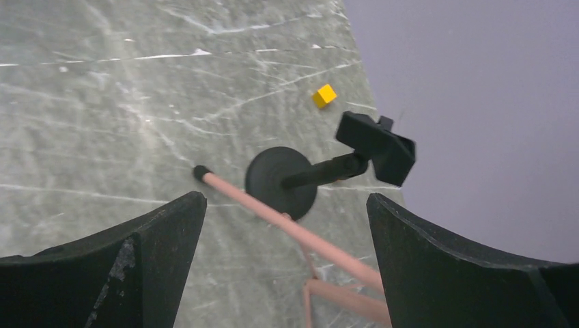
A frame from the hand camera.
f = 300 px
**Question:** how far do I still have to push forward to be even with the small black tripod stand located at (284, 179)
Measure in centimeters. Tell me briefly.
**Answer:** 17cm in the pointing direction.

